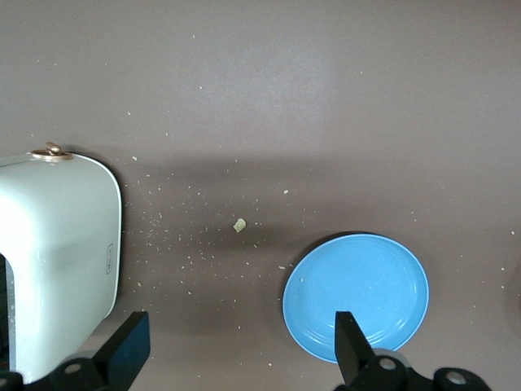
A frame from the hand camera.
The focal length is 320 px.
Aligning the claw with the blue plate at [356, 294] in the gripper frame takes 14.1 centimeters to the right and 9.6 centimeters down.
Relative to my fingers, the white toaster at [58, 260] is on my left.
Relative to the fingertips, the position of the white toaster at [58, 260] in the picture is higher.
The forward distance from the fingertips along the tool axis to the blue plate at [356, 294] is 27.0 centimeters.
